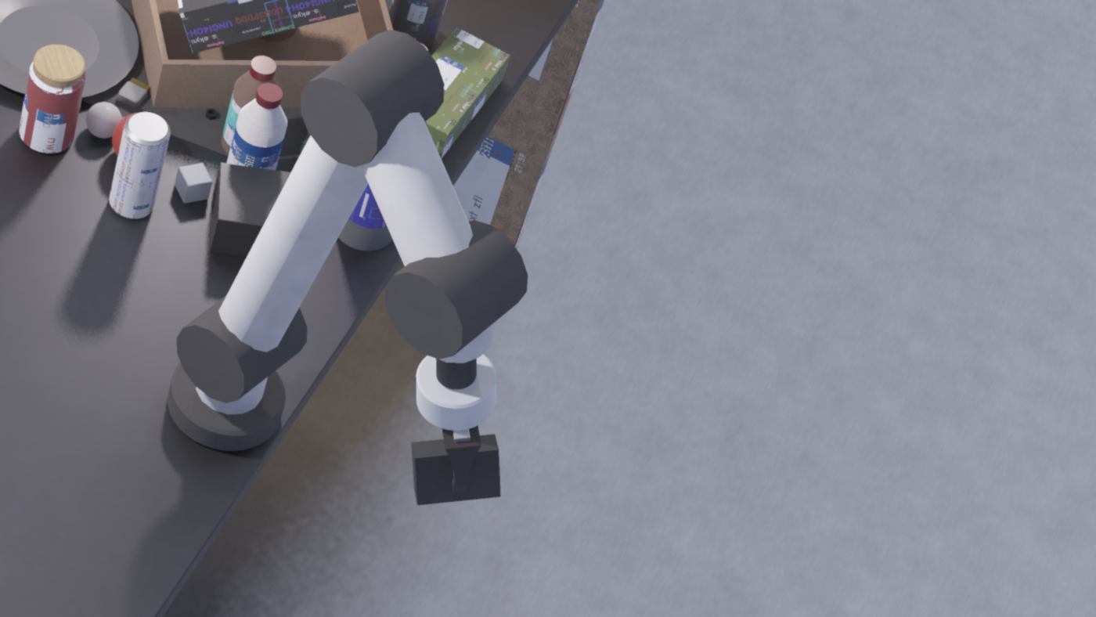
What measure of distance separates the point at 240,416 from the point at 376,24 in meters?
0.667

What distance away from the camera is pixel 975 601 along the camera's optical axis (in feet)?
15.405

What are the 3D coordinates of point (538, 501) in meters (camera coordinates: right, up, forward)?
(-0.014, -0.277, 4.620)

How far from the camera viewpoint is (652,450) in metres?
4.735

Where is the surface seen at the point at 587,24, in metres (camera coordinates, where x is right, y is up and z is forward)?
(0.055, 0.392, 4.446)

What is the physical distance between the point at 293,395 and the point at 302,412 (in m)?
0.955

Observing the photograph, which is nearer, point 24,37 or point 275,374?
point 275,374

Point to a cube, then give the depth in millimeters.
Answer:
(193, 182), 3805 millimeters

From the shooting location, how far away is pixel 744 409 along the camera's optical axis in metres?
4.832

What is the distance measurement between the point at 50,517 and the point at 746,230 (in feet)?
6.078

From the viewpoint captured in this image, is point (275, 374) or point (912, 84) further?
point (912, 84)

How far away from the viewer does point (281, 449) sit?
14.989 feet

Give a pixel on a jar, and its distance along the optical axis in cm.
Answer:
(52,99), 374.7 cm

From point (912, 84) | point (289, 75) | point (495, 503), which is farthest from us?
point (912, 84)

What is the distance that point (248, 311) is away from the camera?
3449mm

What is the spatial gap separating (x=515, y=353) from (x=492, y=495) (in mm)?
1366

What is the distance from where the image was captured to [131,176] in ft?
12.236

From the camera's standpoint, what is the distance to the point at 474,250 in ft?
10.421

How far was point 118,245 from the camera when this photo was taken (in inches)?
147.83
